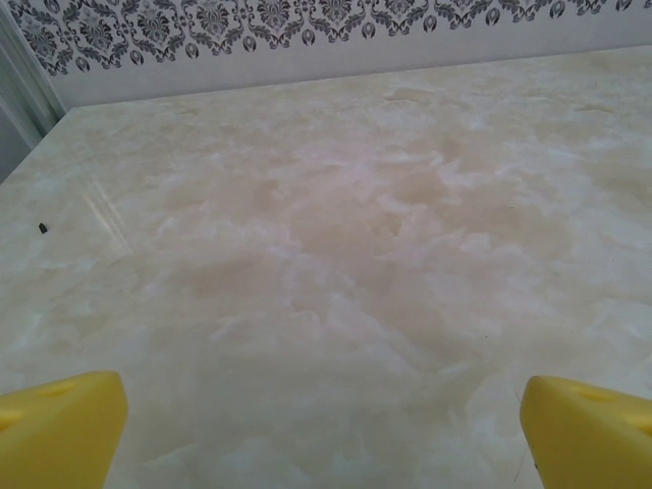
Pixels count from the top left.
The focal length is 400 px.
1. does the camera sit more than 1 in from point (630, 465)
yes
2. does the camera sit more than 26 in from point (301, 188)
no
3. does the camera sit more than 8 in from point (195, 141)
yes
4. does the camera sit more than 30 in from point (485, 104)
no
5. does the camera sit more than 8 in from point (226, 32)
yes
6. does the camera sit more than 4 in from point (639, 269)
yes
